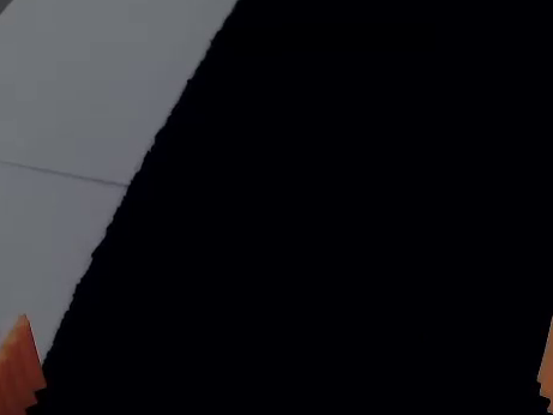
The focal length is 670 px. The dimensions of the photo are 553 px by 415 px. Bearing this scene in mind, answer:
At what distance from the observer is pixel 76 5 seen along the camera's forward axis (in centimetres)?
46.5

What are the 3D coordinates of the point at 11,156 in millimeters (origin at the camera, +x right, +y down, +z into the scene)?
(-165, -32, 379)

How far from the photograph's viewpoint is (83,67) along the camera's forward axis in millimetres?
418

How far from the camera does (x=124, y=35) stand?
43.2 centimetres

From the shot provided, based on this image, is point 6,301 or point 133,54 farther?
point 133,54

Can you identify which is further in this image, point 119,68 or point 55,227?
point 119,68

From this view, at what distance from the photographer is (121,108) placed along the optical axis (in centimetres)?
38.9

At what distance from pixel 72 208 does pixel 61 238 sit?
20mm

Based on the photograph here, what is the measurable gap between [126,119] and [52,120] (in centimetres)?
5.3

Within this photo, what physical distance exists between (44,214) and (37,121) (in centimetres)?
7.7

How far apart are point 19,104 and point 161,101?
0.343 ft

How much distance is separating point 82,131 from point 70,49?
0.087 meters

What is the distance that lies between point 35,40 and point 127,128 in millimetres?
140

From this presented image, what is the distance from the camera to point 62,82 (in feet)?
1.352

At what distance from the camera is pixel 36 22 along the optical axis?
0.461 meters

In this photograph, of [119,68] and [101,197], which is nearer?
[101,197]

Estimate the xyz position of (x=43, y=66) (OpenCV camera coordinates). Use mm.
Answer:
(-163, -99, 426)

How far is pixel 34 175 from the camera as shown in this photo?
0.366 meters

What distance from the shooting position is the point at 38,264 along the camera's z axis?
0.330 meters

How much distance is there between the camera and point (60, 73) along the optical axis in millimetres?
418

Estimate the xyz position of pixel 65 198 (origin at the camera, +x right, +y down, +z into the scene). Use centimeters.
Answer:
(-11.8, -0.6, 35.3)
